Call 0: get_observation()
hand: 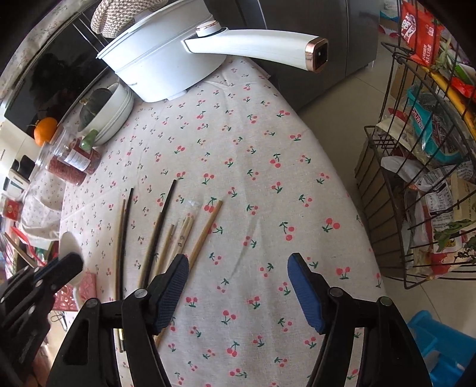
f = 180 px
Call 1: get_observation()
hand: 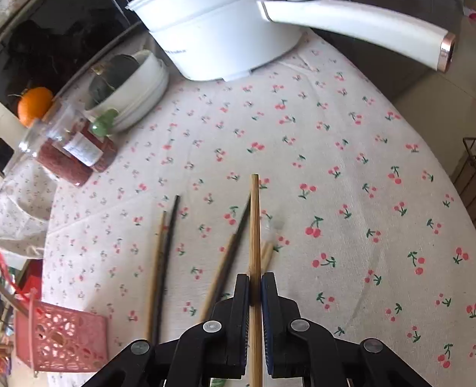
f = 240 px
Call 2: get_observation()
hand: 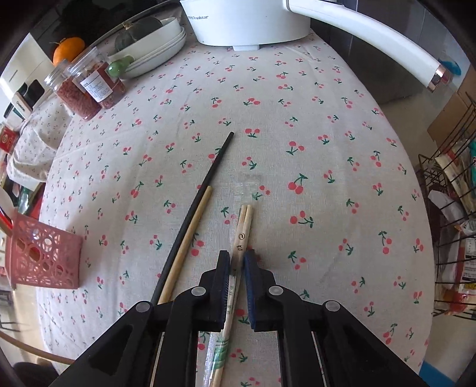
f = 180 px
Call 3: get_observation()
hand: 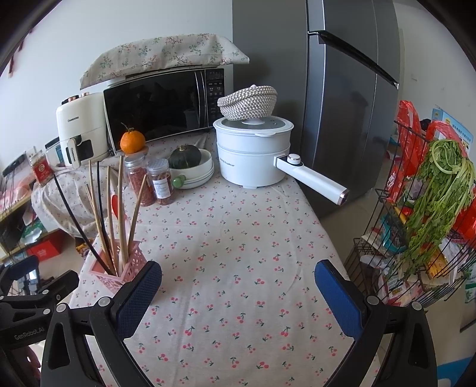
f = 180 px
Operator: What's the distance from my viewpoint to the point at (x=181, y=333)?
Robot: Roughly 9.2 inches.
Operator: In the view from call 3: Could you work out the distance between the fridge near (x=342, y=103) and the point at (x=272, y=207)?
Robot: About 17.8 inches.
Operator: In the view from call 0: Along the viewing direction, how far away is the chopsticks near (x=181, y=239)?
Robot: Somewhere near 7.6 inches.
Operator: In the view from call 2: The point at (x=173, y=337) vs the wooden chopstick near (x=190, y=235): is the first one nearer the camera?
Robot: Yep.
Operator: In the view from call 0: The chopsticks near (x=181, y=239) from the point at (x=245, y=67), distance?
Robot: Just about 12.5 inches.
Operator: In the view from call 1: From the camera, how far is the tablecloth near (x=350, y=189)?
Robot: Roughly 7.1 inches.
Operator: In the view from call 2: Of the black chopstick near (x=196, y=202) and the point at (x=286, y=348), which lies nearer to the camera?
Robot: Pretty sure it's the point at (x=286, y=348).
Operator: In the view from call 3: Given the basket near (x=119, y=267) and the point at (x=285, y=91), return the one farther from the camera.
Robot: The point at (x=285, y=91) lies farther out.
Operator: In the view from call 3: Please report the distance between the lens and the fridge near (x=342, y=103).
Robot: The depth is 19.3 inches.
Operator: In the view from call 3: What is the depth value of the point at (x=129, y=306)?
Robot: Maybe 2.7 inches.
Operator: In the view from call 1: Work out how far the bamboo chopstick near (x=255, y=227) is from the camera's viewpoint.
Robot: I'd estimate 5.6 inches.
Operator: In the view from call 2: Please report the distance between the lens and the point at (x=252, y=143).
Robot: Looks like 6.1 inches.
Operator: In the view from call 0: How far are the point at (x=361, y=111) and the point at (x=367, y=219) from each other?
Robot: Best guess: 17.3 inches.
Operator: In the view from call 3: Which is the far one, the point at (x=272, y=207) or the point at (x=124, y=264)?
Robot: That's the point at (x=272, y=207).
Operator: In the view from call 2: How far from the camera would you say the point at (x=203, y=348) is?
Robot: Around 4.3 inches.
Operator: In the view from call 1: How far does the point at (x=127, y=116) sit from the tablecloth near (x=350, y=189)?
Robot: Roughly 13.0 inches in a straight line.
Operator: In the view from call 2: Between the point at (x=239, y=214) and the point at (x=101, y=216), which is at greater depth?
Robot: the point at (x=101, y=216)
